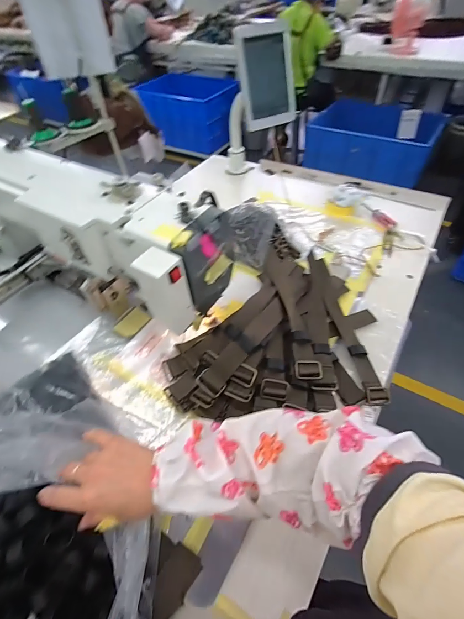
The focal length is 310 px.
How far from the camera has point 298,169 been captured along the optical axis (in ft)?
3.467

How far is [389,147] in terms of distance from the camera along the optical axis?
7.055 ft

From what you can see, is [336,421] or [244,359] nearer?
[336,421]

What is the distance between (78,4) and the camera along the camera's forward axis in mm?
894

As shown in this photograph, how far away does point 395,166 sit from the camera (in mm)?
2174

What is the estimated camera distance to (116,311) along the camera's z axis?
635mm

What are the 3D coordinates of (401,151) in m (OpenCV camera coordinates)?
(1.158, -1.079, 2.112)

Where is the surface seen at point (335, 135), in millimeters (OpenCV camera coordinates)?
(785, -1320, 2338)

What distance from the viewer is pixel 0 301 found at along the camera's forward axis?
66.3cm

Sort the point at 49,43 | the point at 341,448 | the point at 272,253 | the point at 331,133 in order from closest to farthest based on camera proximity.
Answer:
the point at 341,448 → the point at 272,253 → the point at 49,43 → the point at 331,133

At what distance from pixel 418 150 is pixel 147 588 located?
2523 millimetres

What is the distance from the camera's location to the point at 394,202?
896mm

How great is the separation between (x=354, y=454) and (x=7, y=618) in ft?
1.261

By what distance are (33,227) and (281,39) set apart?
76.5cm

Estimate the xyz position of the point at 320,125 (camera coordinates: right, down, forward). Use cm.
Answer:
(68.5, -142.9, 240.0)

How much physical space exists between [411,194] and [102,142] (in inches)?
41.76

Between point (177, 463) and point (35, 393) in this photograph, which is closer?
point (177, 463)

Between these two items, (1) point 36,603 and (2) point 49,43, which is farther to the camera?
(2) point 49,43

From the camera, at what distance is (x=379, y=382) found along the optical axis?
53.0 centimetres

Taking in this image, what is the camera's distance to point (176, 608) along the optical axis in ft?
1.197

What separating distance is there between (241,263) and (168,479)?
0.526 meters

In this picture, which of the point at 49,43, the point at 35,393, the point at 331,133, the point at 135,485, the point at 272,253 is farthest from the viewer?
the point at 331,133

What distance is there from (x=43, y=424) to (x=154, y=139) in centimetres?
124.2
